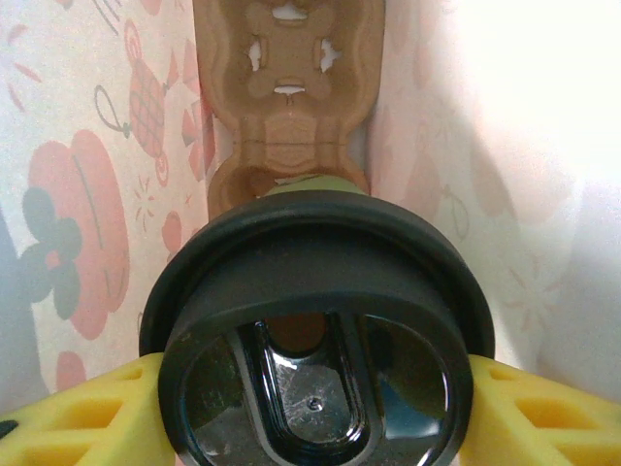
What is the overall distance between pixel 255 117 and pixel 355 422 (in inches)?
7.62

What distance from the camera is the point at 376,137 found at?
0.773 ft

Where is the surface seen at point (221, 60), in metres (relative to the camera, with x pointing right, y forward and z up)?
(-0.053, 0.222, 0.103)

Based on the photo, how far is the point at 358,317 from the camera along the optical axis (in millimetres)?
74

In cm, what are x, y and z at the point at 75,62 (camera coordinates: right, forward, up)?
(-6.2, 9.9, 4.6)

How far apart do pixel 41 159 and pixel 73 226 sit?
0.064 ft

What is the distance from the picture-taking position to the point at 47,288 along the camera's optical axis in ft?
0.285

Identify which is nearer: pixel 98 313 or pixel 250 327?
pixel 250 327

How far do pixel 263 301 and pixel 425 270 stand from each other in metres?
0.038

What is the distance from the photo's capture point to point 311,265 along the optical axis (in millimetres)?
70

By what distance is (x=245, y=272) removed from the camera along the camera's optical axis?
73 mm

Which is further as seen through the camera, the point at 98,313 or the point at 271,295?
the point at 98,313

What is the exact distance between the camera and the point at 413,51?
0.561 feet

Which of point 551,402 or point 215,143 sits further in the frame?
point 215,143

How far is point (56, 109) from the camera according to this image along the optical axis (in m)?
0.091

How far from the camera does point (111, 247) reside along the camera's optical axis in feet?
0.387

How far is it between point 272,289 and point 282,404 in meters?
0.032
